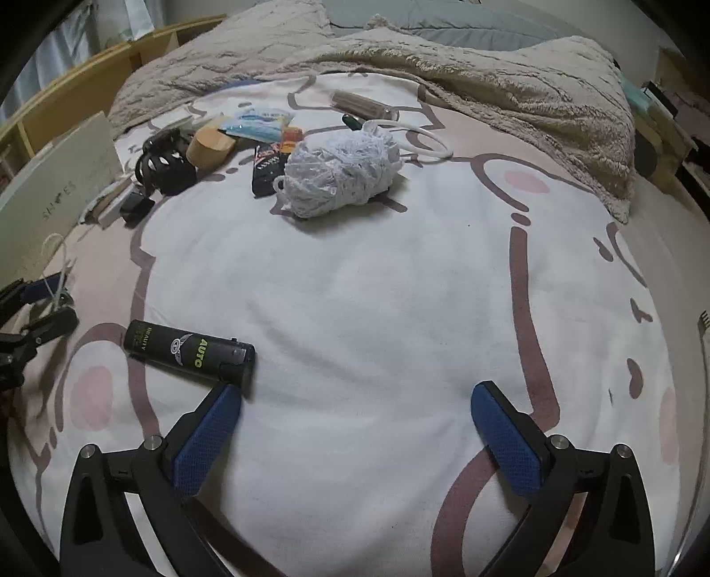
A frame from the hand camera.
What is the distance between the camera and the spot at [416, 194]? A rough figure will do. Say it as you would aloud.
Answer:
seventeen centimetres
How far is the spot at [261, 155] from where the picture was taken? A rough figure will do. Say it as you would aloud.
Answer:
twenty centimetres
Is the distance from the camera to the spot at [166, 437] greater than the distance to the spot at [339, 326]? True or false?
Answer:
false
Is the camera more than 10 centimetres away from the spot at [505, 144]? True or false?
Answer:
true
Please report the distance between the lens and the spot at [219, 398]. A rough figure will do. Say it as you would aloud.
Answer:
nine centimetres
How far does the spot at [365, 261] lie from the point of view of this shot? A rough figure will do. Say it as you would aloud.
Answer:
fourteen centimetres
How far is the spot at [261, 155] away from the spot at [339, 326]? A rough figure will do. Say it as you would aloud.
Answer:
seventeen centimetres
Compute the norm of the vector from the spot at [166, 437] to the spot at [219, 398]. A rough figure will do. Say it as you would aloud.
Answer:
three centimetres
